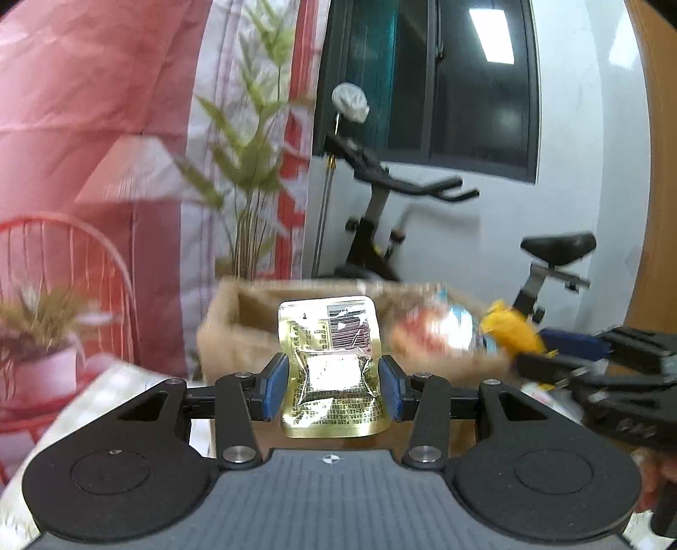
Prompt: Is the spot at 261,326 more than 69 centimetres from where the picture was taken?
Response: no

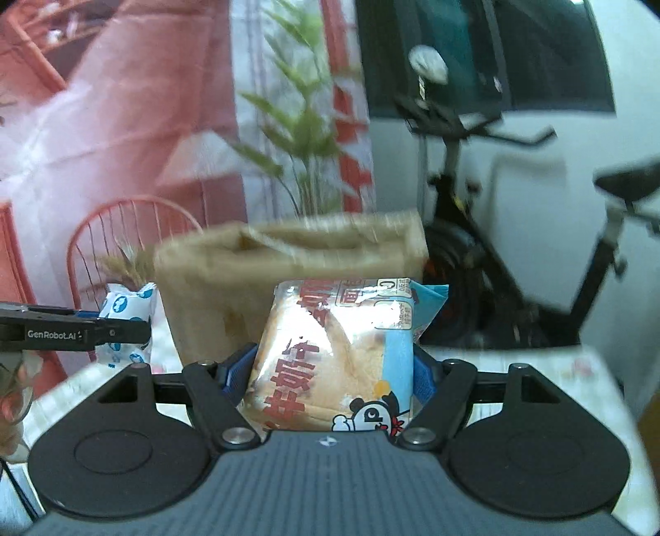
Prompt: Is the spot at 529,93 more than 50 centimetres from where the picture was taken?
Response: yes

